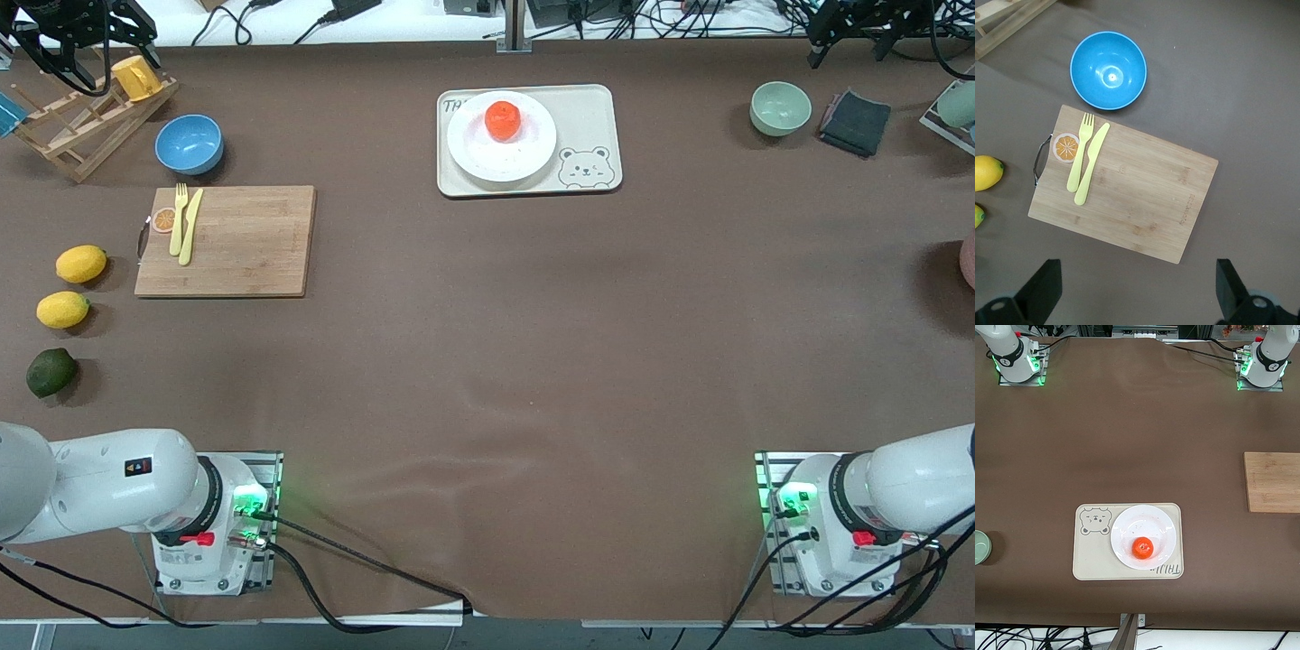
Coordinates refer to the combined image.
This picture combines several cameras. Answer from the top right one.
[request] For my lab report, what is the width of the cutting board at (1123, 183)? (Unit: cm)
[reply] About 32.6 centimeters, judging by the image.
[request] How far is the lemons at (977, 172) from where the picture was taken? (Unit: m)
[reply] 0.478 meters or so.
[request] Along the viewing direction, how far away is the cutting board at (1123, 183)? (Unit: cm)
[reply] Maybe 53.1 centimeters.
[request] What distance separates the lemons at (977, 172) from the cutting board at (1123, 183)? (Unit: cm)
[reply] They're about 26.9 centimeters apart.
